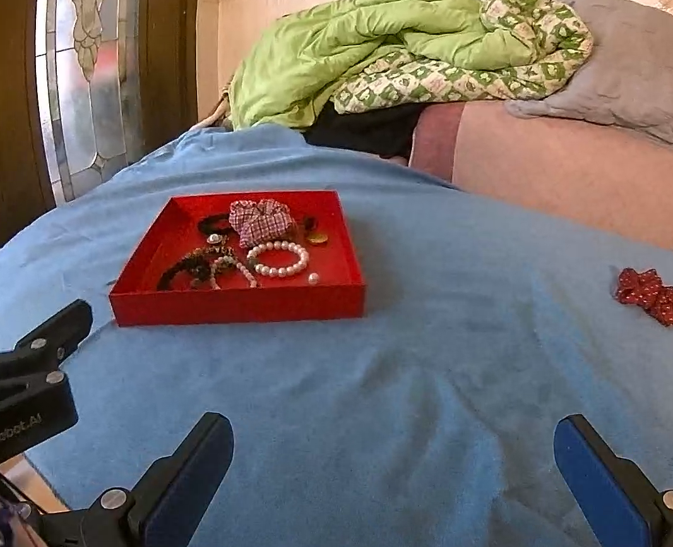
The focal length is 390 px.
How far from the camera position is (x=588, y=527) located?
0.508 ft

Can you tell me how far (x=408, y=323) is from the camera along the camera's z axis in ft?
1.116

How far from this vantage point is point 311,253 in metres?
0.445

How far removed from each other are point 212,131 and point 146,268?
60.0 cm

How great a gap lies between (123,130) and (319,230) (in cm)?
95.2

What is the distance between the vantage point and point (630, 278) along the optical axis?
364mm

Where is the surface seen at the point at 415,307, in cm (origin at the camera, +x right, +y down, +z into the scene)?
(7.5, 3.2, 36.2)

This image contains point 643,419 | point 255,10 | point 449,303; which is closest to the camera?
point 643,419

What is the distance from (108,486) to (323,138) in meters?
0.766

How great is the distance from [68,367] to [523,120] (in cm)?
77.5

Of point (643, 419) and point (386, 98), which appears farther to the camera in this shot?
point (386, 98)

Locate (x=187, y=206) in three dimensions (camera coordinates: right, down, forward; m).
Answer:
(-0.211, -0.096, 0.512)

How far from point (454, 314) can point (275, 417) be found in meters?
0.195

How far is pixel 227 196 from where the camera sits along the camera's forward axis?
0.515 m

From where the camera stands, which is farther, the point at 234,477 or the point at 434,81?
the point at 434,81

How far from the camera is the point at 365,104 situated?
76.9 cm

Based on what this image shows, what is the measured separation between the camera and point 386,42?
0.771 metres

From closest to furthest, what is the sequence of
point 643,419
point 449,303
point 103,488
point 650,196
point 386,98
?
1. point 103,488
2. point 643,419
3. point 449,303
4. point 650,196
5. point 386,98

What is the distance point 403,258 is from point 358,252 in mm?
54

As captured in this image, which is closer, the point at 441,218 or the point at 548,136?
the point at 441,218

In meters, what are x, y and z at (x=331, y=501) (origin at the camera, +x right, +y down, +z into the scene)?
(-0.007, 0.128, 0.193)

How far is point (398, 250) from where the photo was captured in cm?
46.2

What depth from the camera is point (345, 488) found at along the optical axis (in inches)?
7.89
